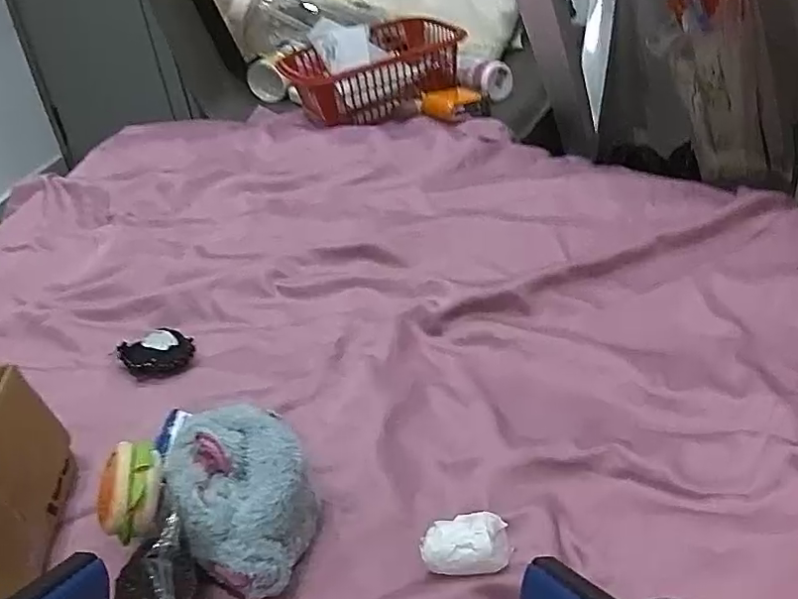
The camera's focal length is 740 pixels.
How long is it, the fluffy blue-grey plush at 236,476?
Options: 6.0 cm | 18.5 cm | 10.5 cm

10.5 cm

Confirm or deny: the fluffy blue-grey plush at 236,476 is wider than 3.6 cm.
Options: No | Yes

Yes

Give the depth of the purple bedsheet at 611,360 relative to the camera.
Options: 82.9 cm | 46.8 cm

46.8 cm

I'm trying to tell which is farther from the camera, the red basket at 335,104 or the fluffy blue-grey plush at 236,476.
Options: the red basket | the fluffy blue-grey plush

the red basket

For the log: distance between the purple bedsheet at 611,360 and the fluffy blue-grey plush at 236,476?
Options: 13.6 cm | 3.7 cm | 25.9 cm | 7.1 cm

25.9 cm

